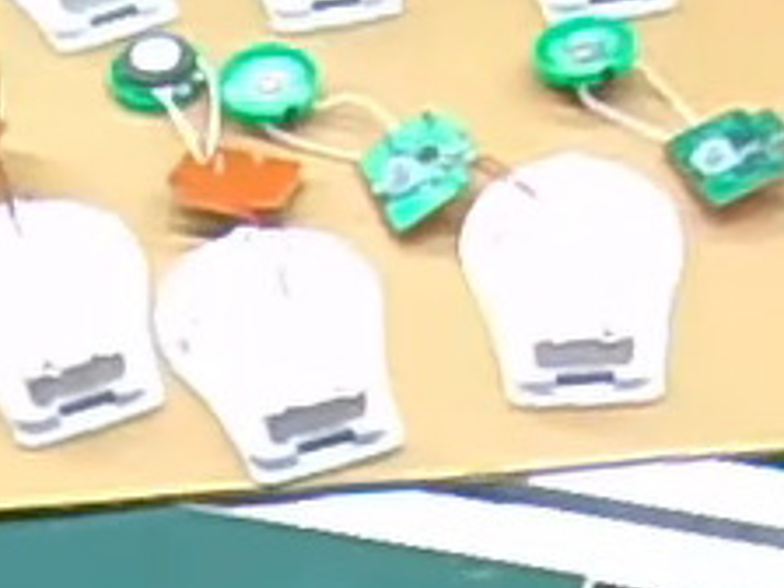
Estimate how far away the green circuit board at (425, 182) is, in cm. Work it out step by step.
Opposite edges: (371, 200), (470, 134)
True span ≈ 3.1 cm
Span in the image = √((470 - 371)² + (200 - 134)²) = 119 px
Focal length ≈ 2080 px
Distance = focal length · true span / span in the image = 2080 · 3.1 / 119 = 54.2 cm
